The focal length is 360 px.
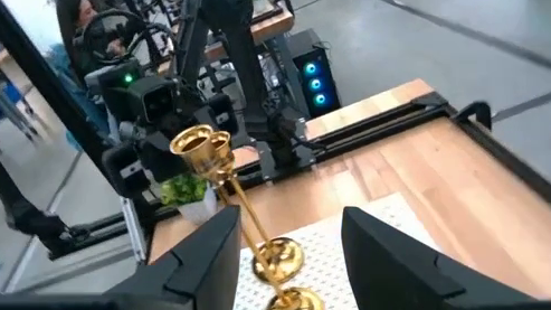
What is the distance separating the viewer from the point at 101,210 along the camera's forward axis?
8.353ft

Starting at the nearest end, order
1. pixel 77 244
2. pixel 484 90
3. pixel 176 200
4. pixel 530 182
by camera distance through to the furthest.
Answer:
1. pixel 530 182
2. pixel 176 200
3. pixel 77 244
4. pixel 484 90

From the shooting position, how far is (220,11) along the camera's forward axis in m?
0.620

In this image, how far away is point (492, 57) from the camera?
251.3 centimetres

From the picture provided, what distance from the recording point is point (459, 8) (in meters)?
3.313

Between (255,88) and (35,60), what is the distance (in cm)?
40.6

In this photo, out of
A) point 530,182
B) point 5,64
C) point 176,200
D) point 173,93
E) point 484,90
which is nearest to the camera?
point 173,93

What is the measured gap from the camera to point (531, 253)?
0.513 m

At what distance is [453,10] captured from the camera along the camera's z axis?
3316mm

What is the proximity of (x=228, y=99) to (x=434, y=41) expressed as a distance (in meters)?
2.934

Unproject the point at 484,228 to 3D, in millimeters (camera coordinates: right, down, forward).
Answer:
(321, 114, 568)

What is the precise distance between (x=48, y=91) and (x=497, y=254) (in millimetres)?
804

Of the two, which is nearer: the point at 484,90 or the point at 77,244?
the point at 77,244

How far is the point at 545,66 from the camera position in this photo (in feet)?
7.340

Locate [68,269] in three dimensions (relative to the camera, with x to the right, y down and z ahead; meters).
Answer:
(-1.296, 0.713, 2.199)

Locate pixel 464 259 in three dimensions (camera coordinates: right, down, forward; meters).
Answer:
(0.276, 0.153, 0.539)

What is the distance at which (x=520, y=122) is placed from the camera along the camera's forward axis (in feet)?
6.321

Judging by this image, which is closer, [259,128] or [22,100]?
[259,128]

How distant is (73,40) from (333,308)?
2027mm

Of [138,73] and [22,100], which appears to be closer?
[138,73]

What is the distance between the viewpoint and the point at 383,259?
7.8 cm

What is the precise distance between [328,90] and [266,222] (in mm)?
1878

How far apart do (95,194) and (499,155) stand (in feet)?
9.137
